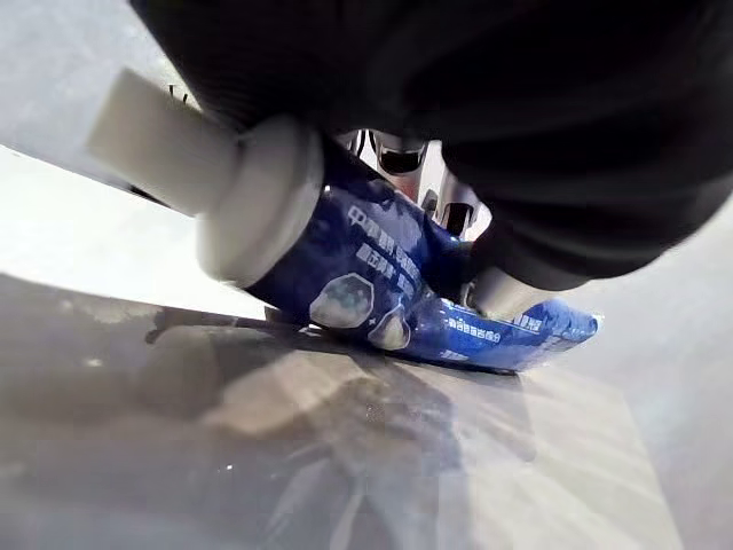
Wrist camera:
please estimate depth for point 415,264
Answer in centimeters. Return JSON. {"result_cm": 10.0}
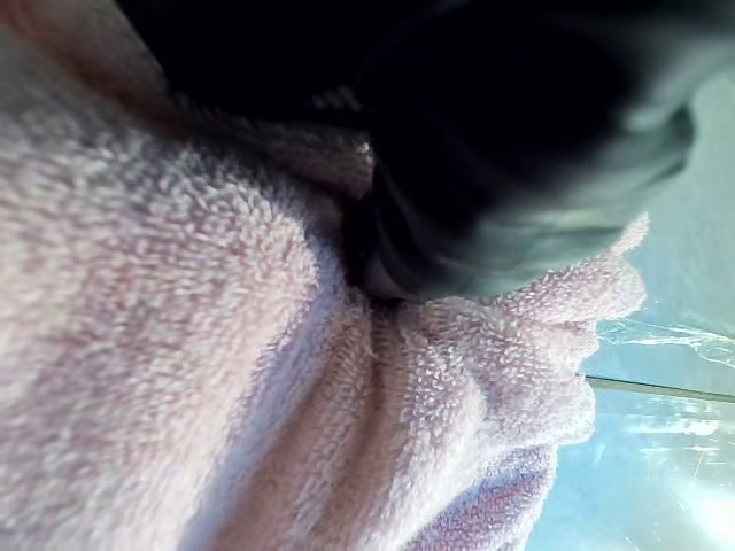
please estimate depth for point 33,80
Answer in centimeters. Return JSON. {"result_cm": 6.6}
